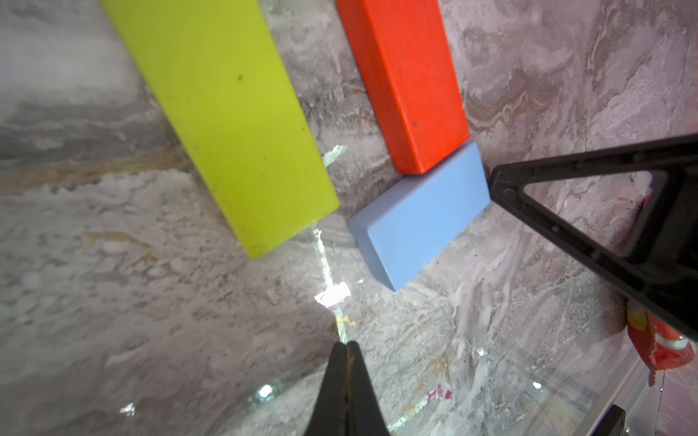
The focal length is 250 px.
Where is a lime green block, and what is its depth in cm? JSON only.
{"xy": [202, 49], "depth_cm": 5.4}
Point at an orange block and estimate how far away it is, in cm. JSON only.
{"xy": [396, 32], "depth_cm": 7.6}
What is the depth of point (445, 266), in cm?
12.4
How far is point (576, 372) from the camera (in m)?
0.231
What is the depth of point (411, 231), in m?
0.090
